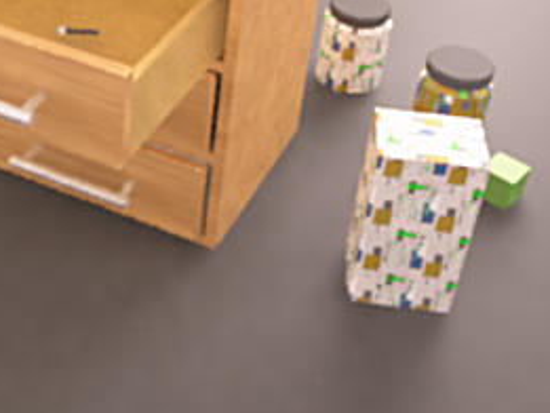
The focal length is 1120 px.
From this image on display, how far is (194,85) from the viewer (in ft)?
3.123

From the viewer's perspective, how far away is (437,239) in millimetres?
992

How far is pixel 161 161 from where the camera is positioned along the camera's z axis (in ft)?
3.337

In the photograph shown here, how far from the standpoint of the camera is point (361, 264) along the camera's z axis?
1.015 metres

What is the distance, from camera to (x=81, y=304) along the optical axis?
0.995 meters

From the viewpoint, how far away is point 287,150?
1.205 m

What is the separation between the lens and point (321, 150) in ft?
3.978

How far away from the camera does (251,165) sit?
1100mm

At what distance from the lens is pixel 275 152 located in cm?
117.4
